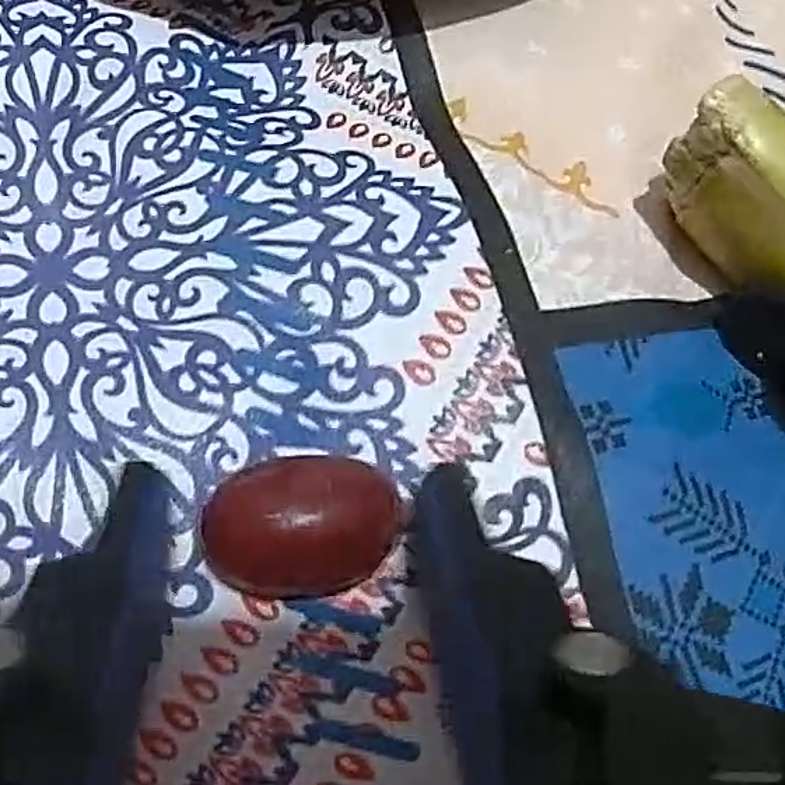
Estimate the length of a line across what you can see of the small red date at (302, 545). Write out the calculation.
Real span ≈ 2.0 cm
Opposite edges: (302, 455), (302, 598)
Span in pixels = 598 − 455 = 143 px
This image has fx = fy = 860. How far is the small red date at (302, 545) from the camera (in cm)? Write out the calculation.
Depth = focal length × real span / span in pixels = 860 × 2.0 / 143 = 12.0 cm
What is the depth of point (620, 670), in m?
0.074
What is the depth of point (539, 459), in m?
0.135
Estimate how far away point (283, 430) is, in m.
0.133
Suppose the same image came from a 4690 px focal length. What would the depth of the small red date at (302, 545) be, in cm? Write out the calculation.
Depth = focal length × real span / span in pixels = 4690 × 2.0 / 143 = 65.6 cm
